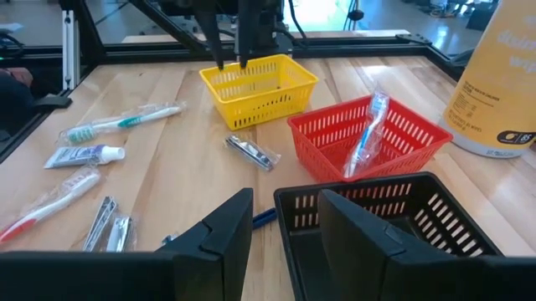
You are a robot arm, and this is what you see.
Along the direction of approach, how far does the white toothpaste tube at (x=101, y=154) lie ahead of the tips? A rough figure will do.
Answer: Estimated 22 centimetres.
Does the end effector need a leftward or rightward shift to align with the toothbrush at (x=82, y=134)?
Answer: It's left for the toothbrush at (x=82, y=134).
Tell me whether the white toothpaste tube at (x=101, y=154) is left or right of the end effector.
Answer: Left, I think.
